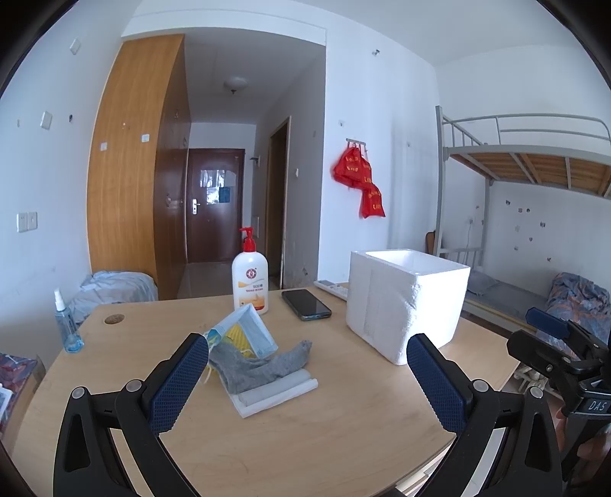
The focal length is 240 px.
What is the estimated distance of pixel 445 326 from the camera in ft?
1.227

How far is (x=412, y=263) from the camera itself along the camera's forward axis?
49.4 cm

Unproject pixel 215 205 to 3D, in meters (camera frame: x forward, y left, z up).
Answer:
(3.819, 1.600, 1.058)

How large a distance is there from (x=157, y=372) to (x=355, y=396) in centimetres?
28.9

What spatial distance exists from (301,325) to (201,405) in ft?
0.924

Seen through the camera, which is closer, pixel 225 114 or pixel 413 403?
pixel 413 403

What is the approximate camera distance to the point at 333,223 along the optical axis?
186.5cm

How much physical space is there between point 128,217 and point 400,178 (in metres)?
2.360

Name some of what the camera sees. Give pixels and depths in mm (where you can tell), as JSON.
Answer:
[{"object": "blue spray bottle", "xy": [66, 324]}, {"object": "folded white cloth", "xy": [279, 394], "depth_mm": 276}, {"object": "pump bottle", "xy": [251, 283], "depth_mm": 496}, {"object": "grey sock", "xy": [264, 366], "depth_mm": 313}, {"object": "dark phone", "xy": [305, 304], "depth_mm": 571}, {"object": "white foam box", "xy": [404, 302], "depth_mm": 329}]

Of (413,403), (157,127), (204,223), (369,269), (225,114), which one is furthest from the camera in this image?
(204,223)

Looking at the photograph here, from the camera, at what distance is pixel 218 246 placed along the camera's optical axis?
400.4cm

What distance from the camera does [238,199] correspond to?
3.959 metres

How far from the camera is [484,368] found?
30.9 cm

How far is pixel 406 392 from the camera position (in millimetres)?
286

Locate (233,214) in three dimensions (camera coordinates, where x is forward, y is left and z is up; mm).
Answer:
(3991, 1321, 926)

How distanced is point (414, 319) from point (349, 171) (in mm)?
1578

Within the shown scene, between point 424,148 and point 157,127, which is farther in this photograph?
point 424,148

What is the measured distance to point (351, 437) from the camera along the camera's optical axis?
0.218 metres
